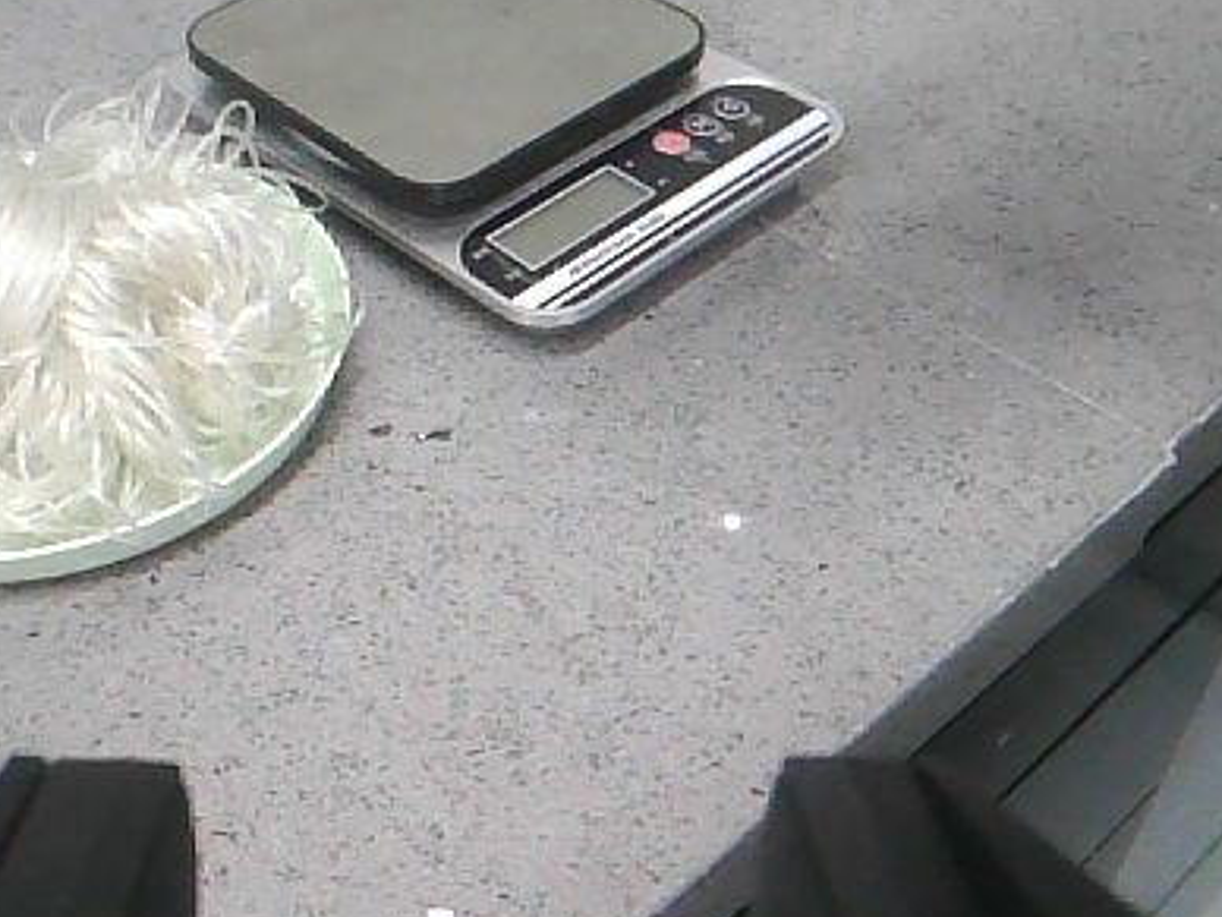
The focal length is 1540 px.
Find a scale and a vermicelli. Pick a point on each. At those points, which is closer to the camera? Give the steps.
Scale: at (496, 108), depth ≈ 49.4 cm
Vermicelli: at (86, 313), depth ≈ 38.7 cm
Comparison: 38.7 < 49.4
Closer: vermicelli
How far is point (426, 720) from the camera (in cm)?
37.4
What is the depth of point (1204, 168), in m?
0.52
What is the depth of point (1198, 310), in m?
0.47
